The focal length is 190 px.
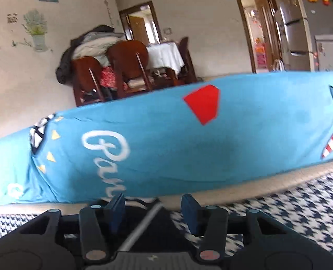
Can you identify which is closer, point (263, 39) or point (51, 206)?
point (51, 206)

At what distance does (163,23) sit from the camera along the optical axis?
142.27 inches

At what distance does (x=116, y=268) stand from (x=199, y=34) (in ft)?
13.410

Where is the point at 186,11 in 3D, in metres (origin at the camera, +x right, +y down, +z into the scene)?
(0.448, -2.528, 3.365)

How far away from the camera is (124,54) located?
1.483m

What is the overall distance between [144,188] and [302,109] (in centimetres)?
31.9

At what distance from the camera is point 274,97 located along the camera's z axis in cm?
29.0

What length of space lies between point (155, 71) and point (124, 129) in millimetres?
1598

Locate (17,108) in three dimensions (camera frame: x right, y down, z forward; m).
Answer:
(-1.129, -0.235, 1.149)

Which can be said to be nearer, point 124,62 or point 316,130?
point 316,130

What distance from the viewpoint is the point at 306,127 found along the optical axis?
284mm

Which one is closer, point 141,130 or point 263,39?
point 141,130

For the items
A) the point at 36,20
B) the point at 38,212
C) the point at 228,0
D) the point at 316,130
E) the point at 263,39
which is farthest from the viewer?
the point at 263,39

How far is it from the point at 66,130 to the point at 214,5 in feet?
13.278

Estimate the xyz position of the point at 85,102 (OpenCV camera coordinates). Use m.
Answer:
(-0.770, -0.331, 1.742)

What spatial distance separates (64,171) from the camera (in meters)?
0.337

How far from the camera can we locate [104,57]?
157.1 cm

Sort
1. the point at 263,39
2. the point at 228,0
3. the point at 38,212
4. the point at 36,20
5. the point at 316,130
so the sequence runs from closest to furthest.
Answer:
the point at 316,130, the point at 38,212, the point at 36,20, the point at 228,0, the point at 263,39

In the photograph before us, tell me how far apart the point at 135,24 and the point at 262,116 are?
437.6 centimetres

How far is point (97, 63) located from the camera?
1.567 m

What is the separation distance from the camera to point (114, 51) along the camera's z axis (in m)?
1.479

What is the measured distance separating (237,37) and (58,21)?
323.6cm

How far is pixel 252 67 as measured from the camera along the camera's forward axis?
141.81 inches
